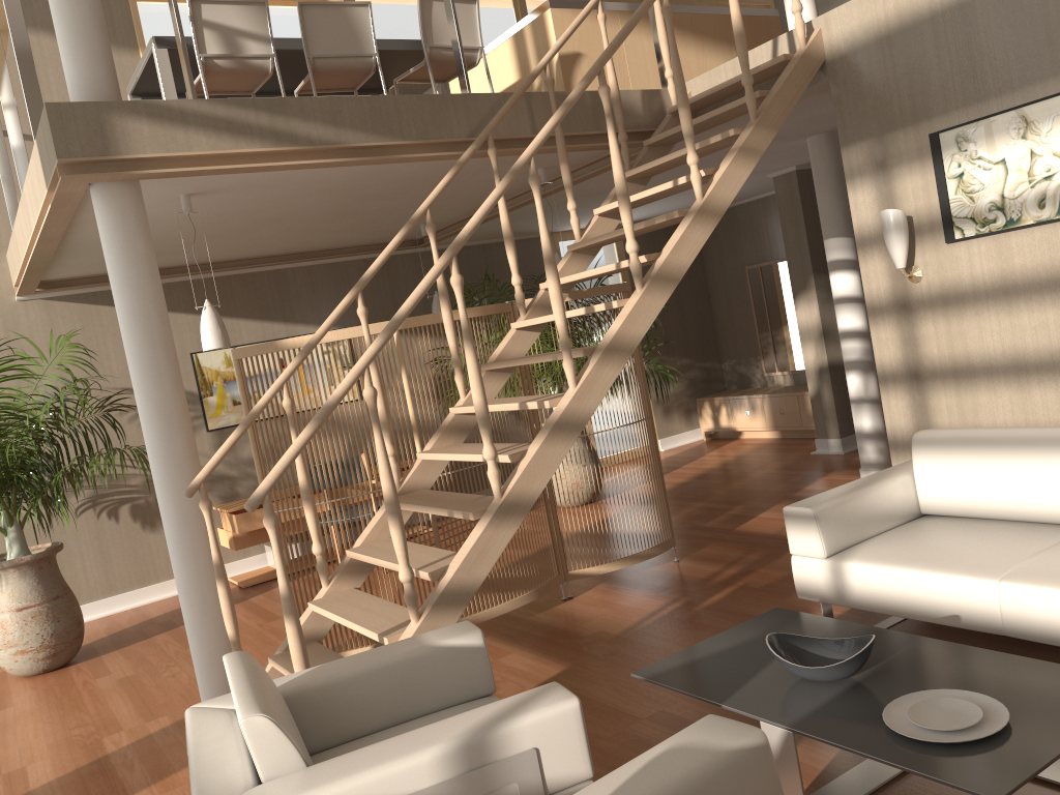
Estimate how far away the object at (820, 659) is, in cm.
270.2
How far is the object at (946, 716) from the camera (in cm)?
231.6
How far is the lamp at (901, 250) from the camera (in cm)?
421.5
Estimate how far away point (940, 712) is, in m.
2.306
